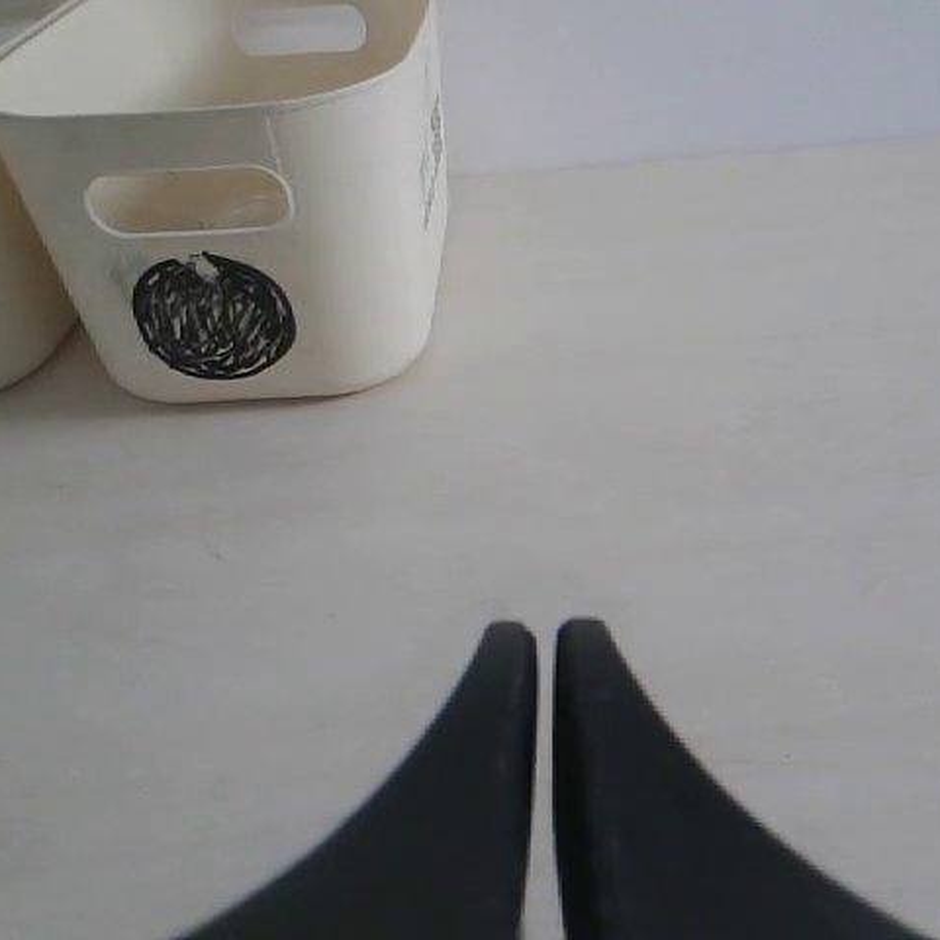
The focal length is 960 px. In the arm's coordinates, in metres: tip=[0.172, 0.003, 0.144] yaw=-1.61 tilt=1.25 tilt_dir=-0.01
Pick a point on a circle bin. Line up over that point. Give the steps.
Circle bin: at (228, 196)
Where the gripper would land: below the picture
Gap right in the picture ≈ -0.170 m
Gap up in the picture ≈ 0.383 m
Picture right, in the arm's axes = (cos(yaw), sin(yaw)) = (cos(-1.61), sin(-1.61)) = (-0.039, -0.999)
Picture up, in the arm's axes = (-sin(yaw), cos(yaw)) = (0.999, -0.039)
Move = gap right × picture right + gap up × picture up = -0.170 × (-0.039, -0.999) + 0.383 × (0.999, -0.039) = (0.389, 0.155) m
Goal = tip + move = (0.172, 0.003) + (0.389, 0.155) = (0.561, 0.158) m
Distance to move = √(0.389² + 0.155²) = 0.419 m
Lined up already (within 0.02 m)? 0.419 ≥ 0.02, so no
